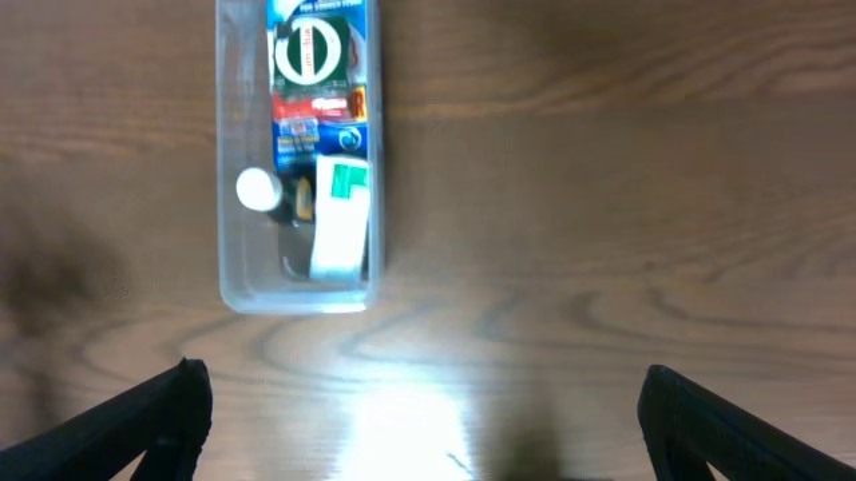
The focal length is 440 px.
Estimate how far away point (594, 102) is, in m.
0.427
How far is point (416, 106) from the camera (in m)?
0.443
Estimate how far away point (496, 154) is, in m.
0.435
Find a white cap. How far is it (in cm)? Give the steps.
Pixel: (260, 186)
Edge pixels: (237, 184), (283, 196)
Span in the image = √((283 − 237)² + (196 − 184)²) = 48 px
Actual span ≈ 3.6 cm
Depth = focal length × actual span ÷ span in the image = 440 × 3.6 ÷ 48 = 33.0 cm
